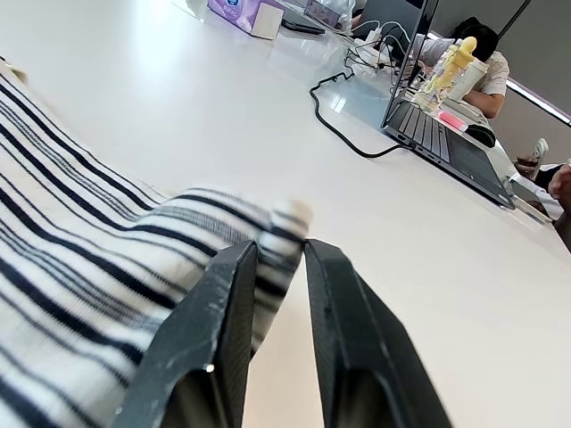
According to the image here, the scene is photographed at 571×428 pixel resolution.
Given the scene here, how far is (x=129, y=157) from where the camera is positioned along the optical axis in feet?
0.574

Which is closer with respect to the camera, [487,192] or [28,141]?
[28,141]

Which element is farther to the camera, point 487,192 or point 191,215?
point 487,192

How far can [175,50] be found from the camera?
0.335 m

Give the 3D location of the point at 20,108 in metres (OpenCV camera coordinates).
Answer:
(-0.160, -0.074, 0.161)

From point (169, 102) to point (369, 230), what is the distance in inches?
8.38

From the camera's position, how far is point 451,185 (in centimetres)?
41.7

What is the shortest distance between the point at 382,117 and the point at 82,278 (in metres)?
0.564

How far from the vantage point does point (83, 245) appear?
0.110 meters

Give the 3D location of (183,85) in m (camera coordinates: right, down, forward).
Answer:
(-0.104, -0.150, 0.280)

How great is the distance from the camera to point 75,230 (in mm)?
119

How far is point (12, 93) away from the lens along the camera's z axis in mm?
166

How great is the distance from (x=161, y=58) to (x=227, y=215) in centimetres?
28.9

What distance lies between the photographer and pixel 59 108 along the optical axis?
0.587 ft

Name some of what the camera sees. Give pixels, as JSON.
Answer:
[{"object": "laptop", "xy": [445, 148]}, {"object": "black cable", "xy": [334, 130]}]

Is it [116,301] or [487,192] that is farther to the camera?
[487,192]

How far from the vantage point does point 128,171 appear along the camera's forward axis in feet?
0.539

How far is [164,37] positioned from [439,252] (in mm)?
418
